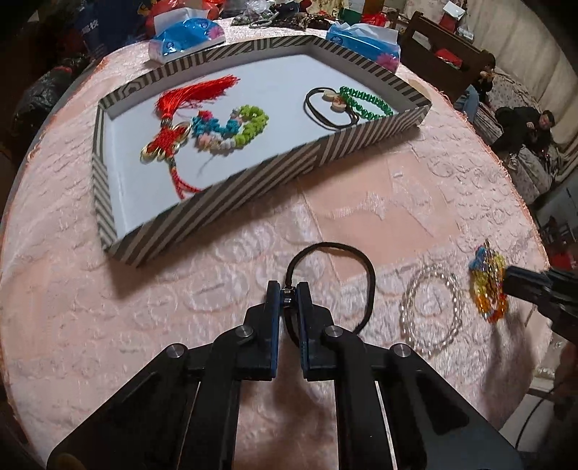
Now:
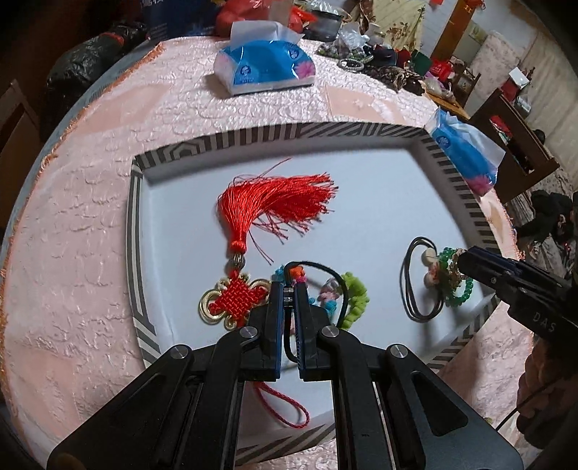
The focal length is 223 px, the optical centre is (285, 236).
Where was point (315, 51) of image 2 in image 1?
[230, 24]
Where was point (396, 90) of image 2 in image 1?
[303, 30]
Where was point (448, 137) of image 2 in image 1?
[340, 36]
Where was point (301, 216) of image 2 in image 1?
[212, 96]
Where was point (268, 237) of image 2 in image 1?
[189, 110]
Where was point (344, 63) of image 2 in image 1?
[255, 25]
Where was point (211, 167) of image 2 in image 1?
[151, 96]
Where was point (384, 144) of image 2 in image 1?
[282, 54]
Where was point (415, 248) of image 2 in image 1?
[315, 94]
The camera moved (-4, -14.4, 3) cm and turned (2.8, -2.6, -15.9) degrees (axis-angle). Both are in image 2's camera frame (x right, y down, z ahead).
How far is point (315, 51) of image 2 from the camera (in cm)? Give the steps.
Match in image 1: (230, 24)
Lens distortion: too large to triangulate
Estimated depth ≈ 38.8 cm
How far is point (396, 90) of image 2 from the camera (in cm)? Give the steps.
Match in image 1: (303, 30)
Lens distortion: too large to triangulate
Estimated depth ≈ 36.1 cm
